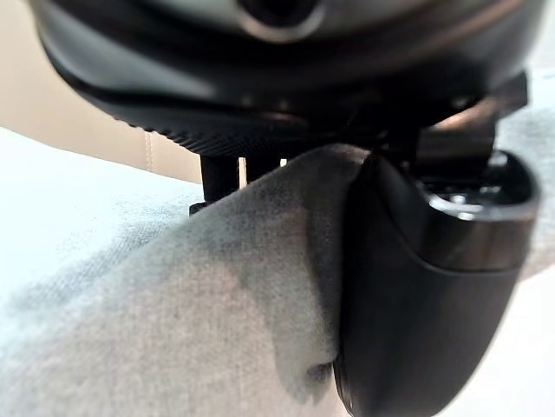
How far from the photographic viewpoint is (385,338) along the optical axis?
58 mm

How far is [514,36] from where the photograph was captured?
39 mm

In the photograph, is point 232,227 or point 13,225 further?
point 13,225

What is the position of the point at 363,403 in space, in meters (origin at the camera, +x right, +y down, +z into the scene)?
(0.020, 0.049, 0.070)

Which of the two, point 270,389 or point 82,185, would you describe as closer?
point 270,389

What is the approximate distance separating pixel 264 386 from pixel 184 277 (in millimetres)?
34

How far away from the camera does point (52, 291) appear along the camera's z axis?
0.065 meters

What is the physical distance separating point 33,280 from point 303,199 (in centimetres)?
7.3

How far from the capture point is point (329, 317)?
6.8cm

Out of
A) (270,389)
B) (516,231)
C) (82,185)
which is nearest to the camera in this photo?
(516,231)

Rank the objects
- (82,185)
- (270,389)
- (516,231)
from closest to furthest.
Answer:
(516,231)
(270,389)
(82,185)

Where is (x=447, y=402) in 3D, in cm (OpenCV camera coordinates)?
(3.9, 4.4, 6.4)

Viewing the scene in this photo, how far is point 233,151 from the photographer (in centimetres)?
7.9

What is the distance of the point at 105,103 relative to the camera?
0.055m

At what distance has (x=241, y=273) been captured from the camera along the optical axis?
6.2 cm

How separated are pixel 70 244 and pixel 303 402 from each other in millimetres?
84

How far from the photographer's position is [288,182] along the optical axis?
65 mm

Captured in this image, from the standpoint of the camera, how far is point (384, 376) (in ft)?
0.203

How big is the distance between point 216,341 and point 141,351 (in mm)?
15

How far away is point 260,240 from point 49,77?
0.314 meters

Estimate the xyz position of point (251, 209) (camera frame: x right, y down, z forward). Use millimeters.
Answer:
(-9, -3, 63)

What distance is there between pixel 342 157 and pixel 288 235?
0.083 ft

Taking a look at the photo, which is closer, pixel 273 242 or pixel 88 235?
pixel 273 242
